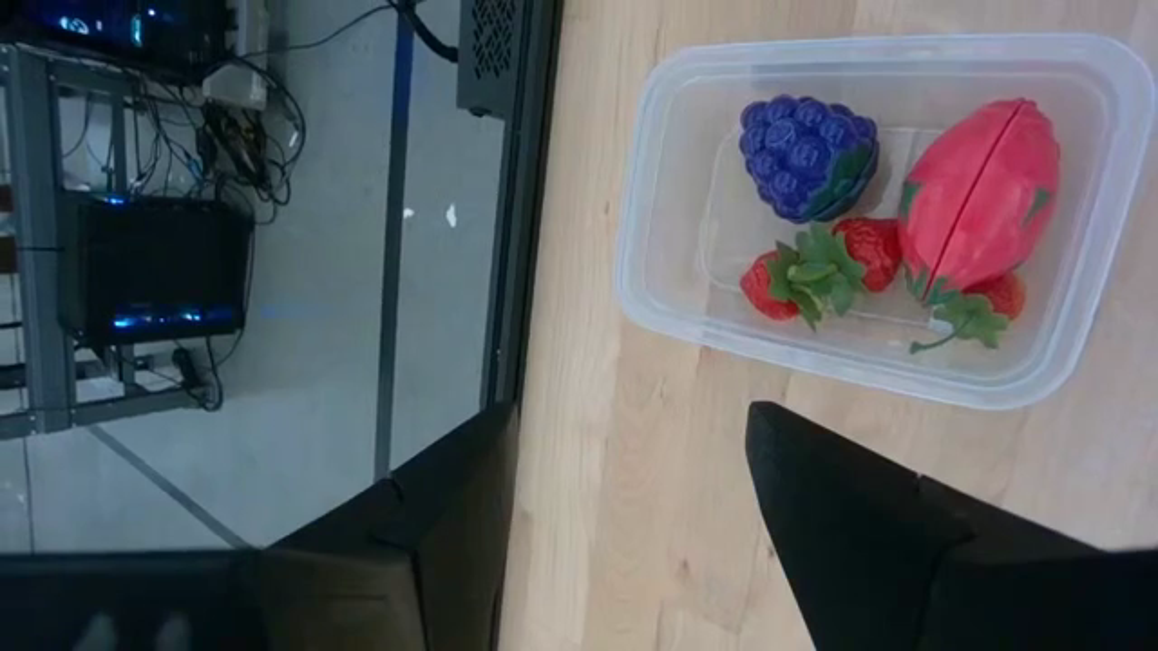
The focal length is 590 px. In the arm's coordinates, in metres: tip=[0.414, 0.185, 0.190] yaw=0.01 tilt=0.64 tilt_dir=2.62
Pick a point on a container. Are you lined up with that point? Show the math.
Container: at (675, 324)
Going straight down, the gripper lands at: (808, 368)
Error right in the image ≈ -0.056 m
Error up in the image ≈ 0.017 m
Image right, in the arm's axes = (cos(yaw), sin(yaw)) = (cos(0.01), sin(0.01)) = (1.000, 0.010)
Image up, in the arm's axes = (-sin(yaw), cos(yaw)) = (-0.010, 1.000)
Move = error right · image right + error up · image up = -0.056 · (1.000, 0.010) + 0.017 · (-0.010, 1.000) = (-0.056, 0.016) m
Target = tip + move = (0.414, 0.185) + (-0.056, 0.016) = (0.358, 0.201) m
Length of the move = √((-0.056)² + 0.016²) = 0.058 m
Lined up (within 0.02 m)? 0.058 ≥ 0.02, so no
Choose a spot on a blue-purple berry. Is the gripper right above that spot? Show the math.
Blue-purple berry: at (807, 154)
Going straight down, the gripper lands at: (808, 368)
Error right in the image ≈ 0.000 m
Error up in the image ≈ 0.082 m
Image right, in the arm's axes = (cos(yaw), sin(yaw)) = (cos(0.01), sin(0.01)) = (1.000, 0.010)
Image up, in the arm's axes = (-sin(yaw), cos(yaw)) = (-0.010, 1.000)
Move = error right · image right + error up · image up = 0.000 · (1.000, 0.010) + 0.082 · (-0.010, 1.000) = (-0.001, 0.082) m
Target = tip + move = (0.414, 0.185) + (-0.001, 0.082) = (0.413, 0.267) m
Length of the move = √((-0.001)² + 0.082²) = 0.082 m
Lined up (within 0.02 m)? 0.082 ≥ 0.02, so no
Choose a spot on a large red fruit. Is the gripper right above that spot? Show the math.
Large red fruit: at (981, 190)
Going straight down, the gripper lands at: (808, 368)
Error right in the image ≈ 0.056 m
Error up in the image ≈ 0.063 m
Image right, in the arm's axes = (cos(yaw), sin(yaw)) = (cos(0.01), sin(0.01)) = (1.000, 0.010)
Image up, in the arm's axes = (-sin(yaw), cos(yaw)) = (-0.010, 1.000)
Move = error right · image right + error up · image up = 0.056 · (1.000, 0.010) + 0.063 · (-0.010, 1.000) = (0.055, 0.064) m
Target = tip + move = (0.414, 0.185) + (0.055, 0.064) = (0.469, 0.249) m
Length of the move = √(0.055² + 0.064²) = 0.084 m
Lined up (within 0.02 m)? 0.084 ≥ 0.02, so no
